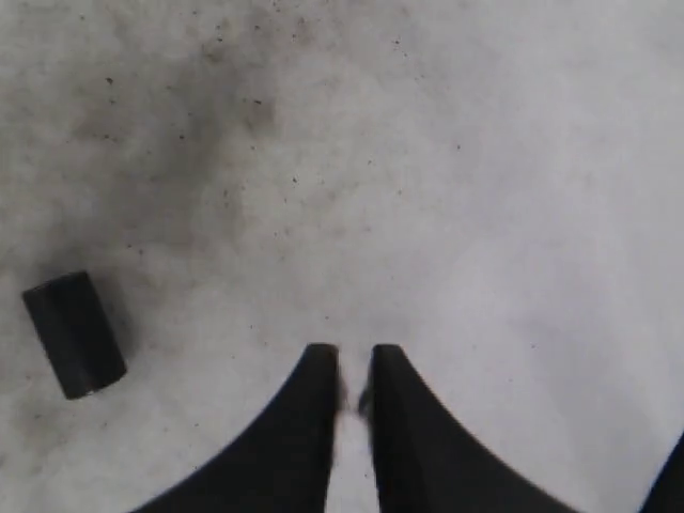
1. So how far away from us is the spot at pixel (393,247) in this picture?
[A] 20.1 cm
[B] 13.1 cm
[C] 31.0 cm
A
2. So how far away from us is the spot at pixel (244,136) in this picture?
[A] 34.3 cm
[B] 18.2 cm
B
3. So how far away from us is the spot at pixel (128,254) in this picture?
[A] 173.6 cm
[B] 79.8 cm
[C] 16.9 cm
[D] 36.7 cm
C
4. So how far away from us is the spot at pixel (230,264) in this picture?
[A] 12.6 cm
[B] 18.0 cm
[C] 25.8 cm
B
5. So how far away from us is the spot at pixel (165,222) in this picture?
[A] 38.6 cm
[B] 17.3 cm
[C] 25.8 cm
B
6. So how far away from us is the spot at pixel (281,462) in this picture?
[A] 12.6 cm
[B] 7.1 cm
B
